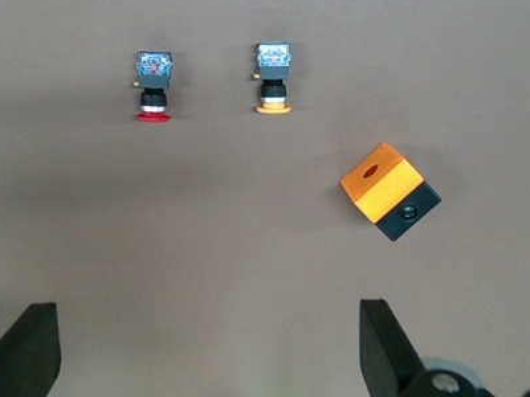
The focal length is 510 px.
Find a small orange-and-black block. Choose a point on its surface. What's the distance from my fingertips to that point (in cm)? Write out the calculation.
Where the fingertips would meet: pixel (209, 310), depth ≈ 16.4 cm
Small orange-and-black block: pixel (386, 187), depth ≈ 54.2 cm
Forward = object depth - fingertip depth = 54.2 - 16.4 = 37.8 cm
Right of the fingertips ≈ 16.2 cm
Down from the fingertips ≈ 0.7 cm
Total distance = sqrt(forward^2 + right^2 + down^2) = sqrt(37.8^2 + 16.2^2 + 0.7^2) = 41.1 cm
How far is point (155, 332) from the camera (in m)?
0.66
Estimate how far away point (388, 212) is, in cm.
54.8
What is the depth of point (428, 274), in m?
0.65
